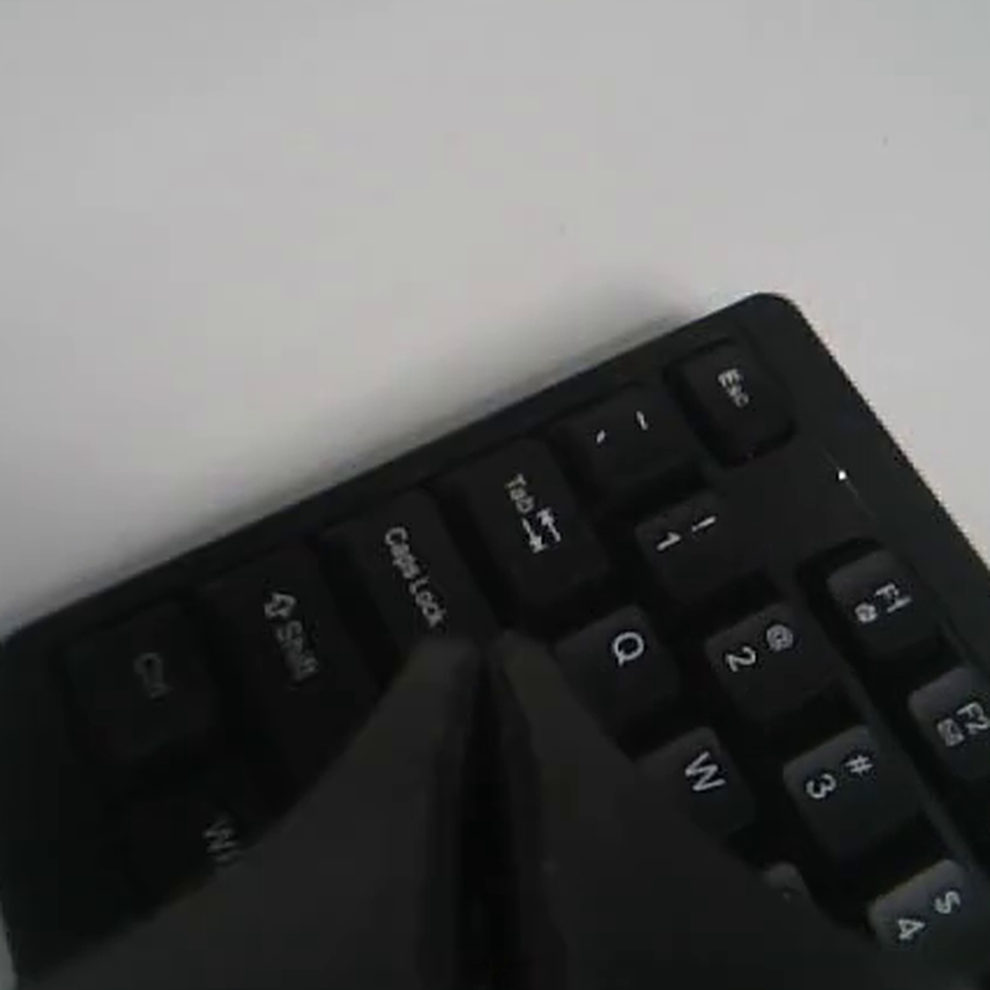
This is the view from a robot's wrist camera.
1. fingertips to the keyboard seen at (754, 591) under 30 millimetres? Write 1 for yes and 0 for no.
0
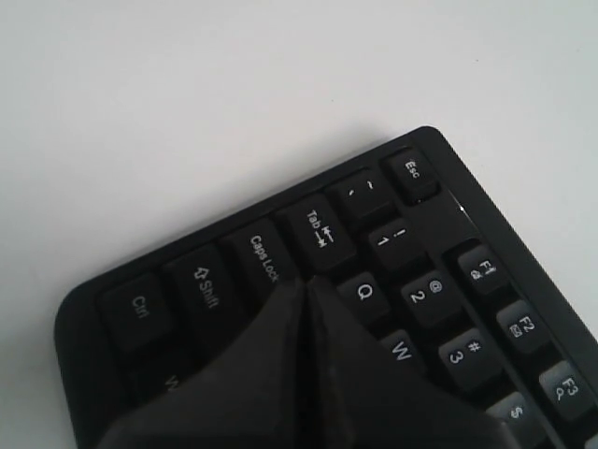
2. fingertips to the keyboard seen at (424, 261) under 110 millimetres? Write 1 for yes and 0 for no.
1
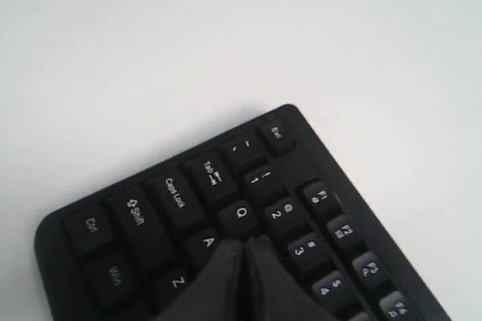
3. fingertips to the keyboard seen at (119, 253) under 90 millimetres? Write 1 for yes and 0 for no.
1
